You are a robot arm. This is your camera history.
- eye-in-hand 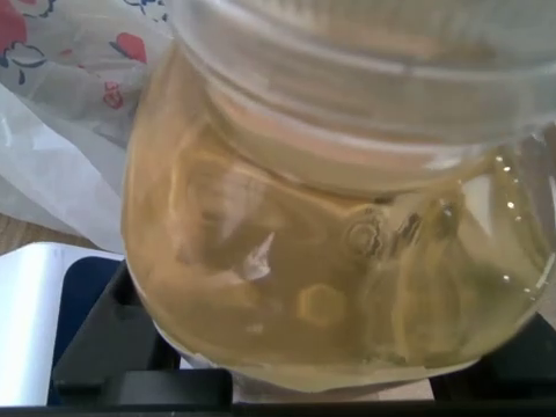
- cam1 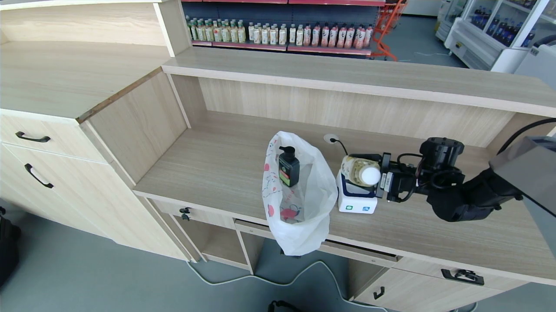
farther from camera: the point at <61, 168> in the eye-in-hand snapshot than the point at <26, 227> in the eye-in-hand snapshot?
No
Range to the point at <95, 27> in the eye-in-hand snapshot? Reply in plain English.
The camera is 24.9 cm from the point at <95, 27> in the eye-in-hand snapshot.
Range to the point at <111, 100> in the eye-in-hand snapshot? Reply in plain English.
The camera is 25.2 cm from the point at <111, 100> in the eye-in-hand snapshot.
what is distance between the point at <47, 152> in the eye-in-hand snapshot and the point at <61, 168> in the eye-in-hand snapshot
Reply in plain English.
It comes to 0.8 cm.
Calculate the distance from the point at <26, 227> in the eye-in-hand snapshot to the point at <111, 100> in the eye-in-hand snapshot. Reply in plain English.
About 11.0 cm apart.
